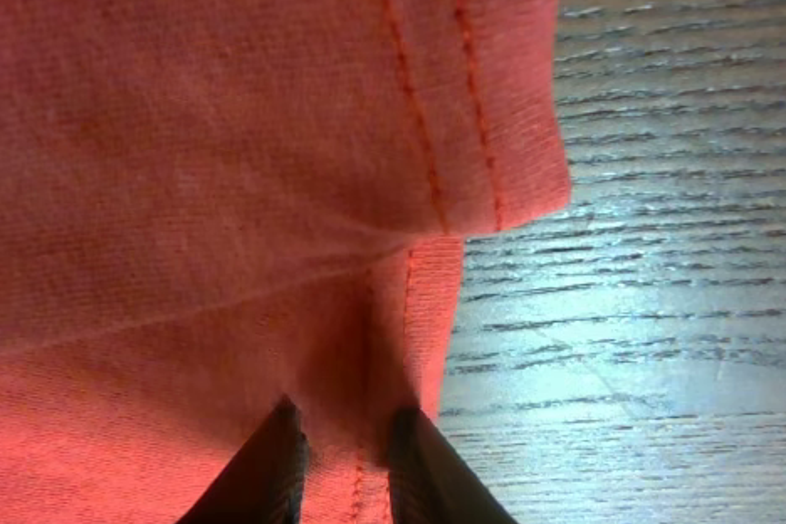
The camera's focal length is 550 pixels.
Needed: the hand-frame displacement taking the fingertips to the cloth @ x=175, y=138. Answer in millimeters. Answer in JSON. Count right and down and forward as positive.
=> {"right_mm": -21, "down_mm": -54, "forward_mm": -4}
